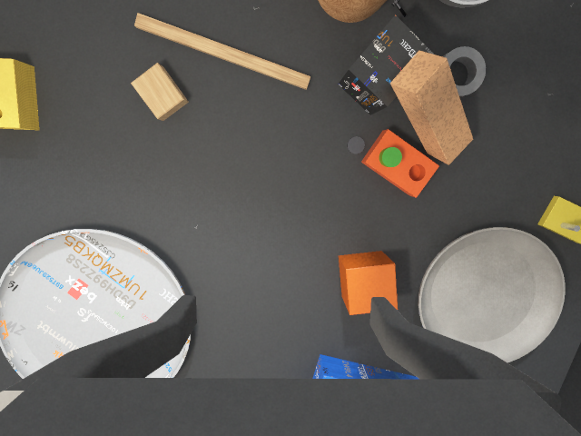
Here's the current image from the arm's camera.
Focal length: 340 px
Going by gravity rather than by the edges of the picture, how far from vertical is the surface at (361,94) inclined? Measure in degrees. Approx. 0°.
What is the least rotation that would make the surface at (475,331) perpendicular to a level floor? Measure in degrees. Approx. 90°.
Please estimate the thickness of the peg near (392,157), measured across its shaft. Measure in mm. Approx. 23 millimetres.
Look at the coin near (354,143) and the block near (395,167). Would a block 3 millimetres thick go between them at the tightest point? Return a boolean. True
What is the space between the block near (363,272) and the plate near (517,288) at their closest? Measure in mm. Approx. 38 millimetres.
